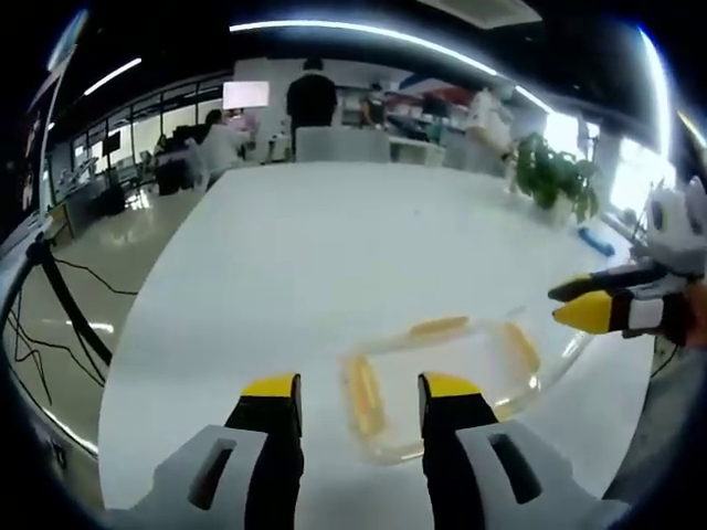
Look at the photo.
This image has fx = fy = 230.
> What distance is the potted plant seen at (552, 182) from the camera at?
52.8 centimeters.
> How far does the spot at (391, 80) lie from the point of view of this shot?
379.4 centimeters.
> Range to the spot at (274, 82)?
313.8 centimeters.
